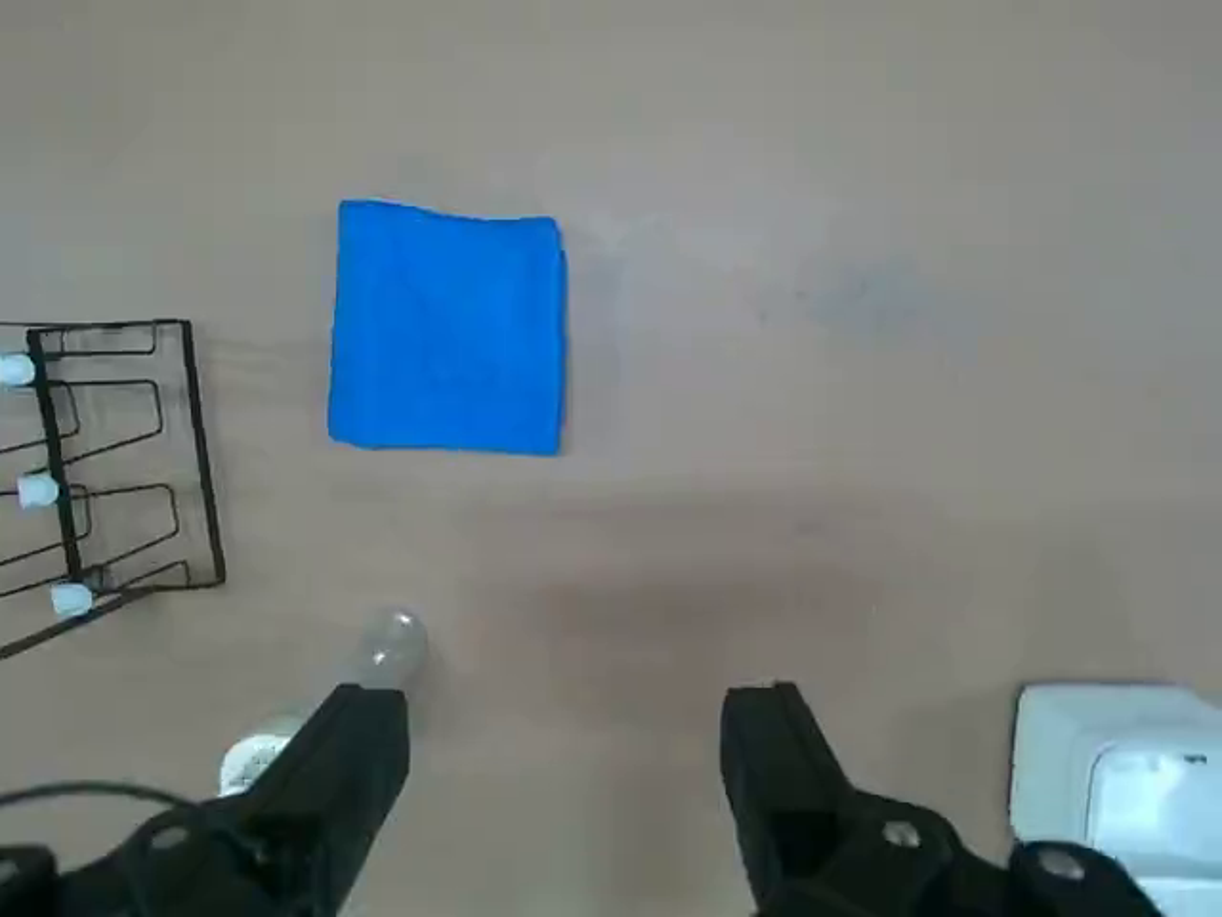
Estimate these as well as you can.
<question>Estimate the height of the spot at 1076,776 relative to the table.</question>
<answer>It's 9.6 cm up.</answer>
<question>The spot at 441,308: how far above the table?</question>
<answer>It's 1.5 cm up.</answer>
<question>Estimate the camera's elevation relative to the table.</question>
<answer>The camera is at 60.5 cm.</answer>
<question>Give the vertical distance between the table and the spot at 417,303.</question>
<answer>It's 1.5 cm up.</answer>
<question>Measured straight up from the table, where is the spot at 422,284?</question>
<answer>It's 1.5 cm up.</answer>
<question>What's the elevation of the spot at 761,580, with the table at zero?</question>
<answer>It's 0.0 cm up.</answer>
